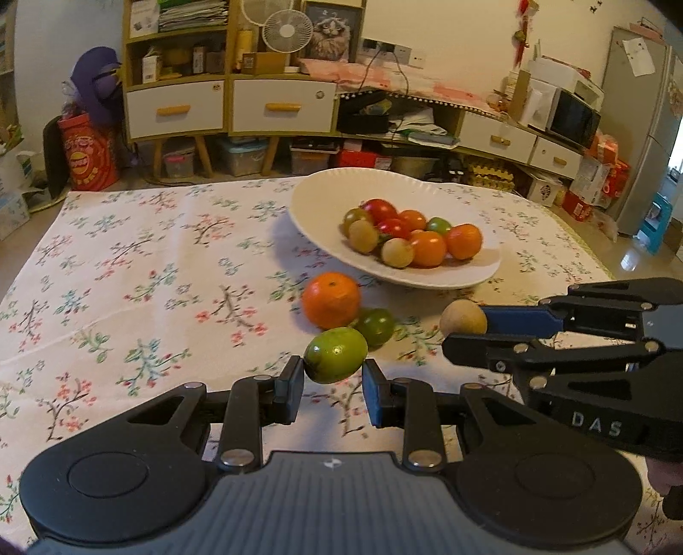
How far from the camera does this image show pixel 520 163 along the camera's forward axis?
129.9 centimetres

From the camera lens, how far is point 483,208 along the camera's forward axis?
0.428m

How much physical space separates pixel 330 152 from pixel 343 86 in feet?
0.871

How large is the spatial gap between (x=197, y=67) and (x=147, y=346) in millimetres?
1183

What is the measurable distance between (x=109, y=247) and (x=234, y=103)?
2.964 ft

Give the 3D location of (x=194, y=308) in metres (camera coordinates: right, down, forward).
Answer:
(-0.107, 0.012, 0.232)

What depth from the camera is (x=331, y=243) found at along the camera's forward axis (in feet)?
0.859

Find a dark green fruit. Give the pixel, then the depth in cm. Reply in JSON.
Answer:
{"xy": [375, 325], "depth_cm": 21.9}

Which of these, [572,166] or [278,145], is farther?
[572,166]

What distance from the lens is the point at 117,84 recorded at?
0.770 metres

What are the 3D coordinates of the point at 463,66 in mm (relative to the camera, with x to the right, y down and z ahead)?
(643, -1105, 1166)

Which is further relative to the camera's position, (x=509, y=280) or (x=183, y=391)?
(x=509, y=280)

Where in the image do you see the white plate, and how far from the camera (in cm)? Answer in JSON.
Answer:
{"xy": [316, 200], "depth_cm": 30.8}

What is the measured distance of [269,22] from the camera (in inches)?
33.19

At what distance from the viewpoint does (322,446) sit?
0.171 meters

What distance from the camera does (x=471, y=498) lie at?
4.5cm

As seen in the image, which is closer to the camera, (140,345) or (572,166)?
(140,345)

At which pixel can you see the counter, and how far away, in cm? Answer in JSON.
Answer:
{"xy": [127, 273], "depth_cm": 24.6}

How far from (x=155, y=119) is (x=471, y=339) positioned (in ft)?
3.914

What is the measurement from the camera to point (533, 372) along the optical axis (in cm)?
10.7
